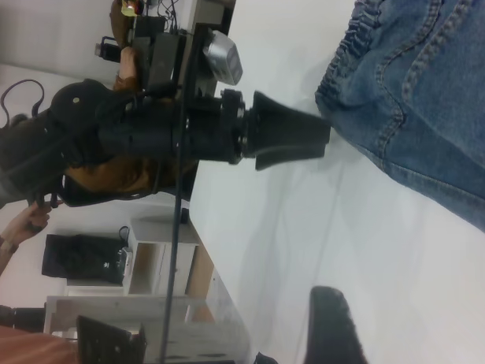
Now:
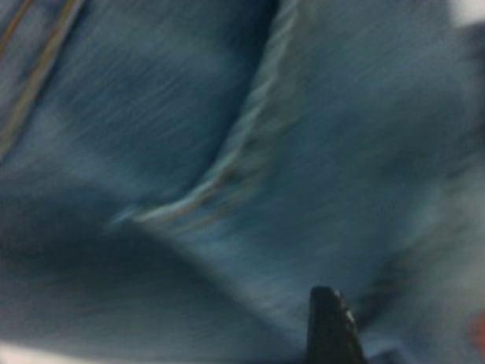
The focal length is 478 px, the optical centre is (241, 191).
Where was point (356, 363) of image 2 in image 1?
on the gripper
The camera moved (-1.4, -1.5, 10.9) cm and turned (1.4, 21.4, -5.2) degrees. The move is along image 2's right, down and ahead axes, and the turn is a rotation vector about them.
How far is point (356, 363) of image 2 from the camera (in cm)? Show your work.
In image 1: it moves with the camera, so can't triangulate
Depth by eye ≈ 8.7 cm
